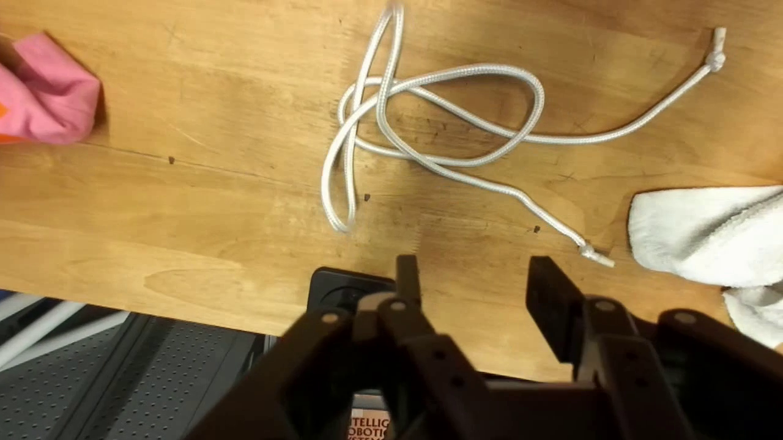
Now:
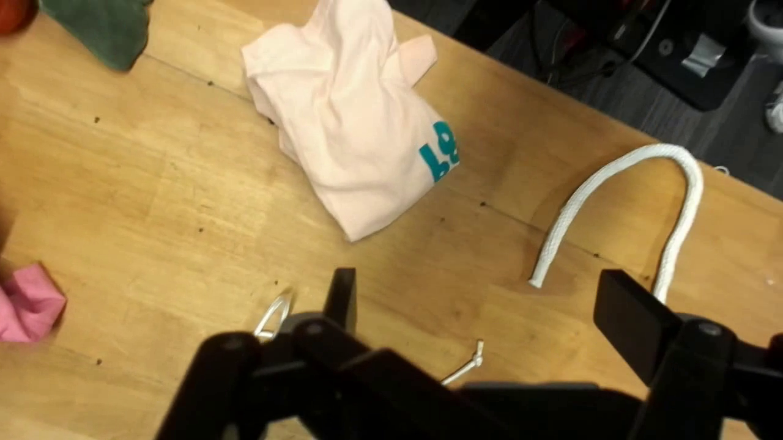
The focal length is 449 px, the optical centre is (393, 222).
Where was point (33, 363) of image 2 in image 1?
[97, 174]
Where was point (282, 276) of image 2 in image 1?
out of view
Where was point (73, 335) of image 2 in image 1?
[128, 129]
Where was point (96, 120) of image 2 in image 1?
out of view
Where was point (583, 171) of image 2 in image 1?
out of view
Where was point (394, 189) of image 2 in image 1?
out of view
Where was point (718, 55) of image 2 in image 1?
out of view
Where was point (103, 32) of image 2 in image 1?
out of view
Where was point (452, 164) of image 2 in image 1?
out of view
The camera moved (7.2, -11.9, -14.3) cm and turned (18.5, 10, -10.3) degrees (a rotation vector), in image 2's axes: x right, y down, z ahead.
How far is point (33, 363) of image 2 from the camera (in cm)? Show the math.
Match in image 1: (97, 174)
Lens distortion: small
Without the rotation = (97, 174) rotated by (-18.5, -10, 10.3) degrees = (-28, 255)
Parallax in y = 255 - 363 = -108 px
Pixels from centre = 255 - 222 = 33 px
Depth = (focal length * move down - pixels from centre * move ahead) / parallax = (449 * (-11.9) - 33 * (-14.3)) / (-108) = (-5343.1 - (-471.9)) / (-108) = -4871.2 / (-108) = 45.1 cm
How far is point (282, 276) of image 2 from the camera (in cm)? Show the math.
Match in image 1: out of view, so can't triangulate
Depth: about 47.1 cm
